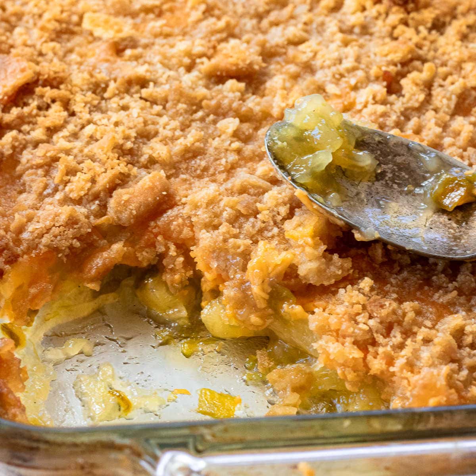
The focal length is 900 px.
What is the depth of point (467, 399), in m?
0.233
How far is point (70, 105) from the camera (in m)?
0.284
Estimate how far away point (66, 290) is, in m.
0.272
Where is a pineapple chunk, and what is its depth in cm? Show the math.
Pixel: (222, 322)
Opposite edges: (202, 309), (262, 334)
Apparent span = √((262 − 202)² + (334 − 309)²) = 65 px
Physical span ≈ 1.9 cm
Distance from the camera = focal length × physical span / apparent span = 900 × 1.9 / 65 = 26.3 cm
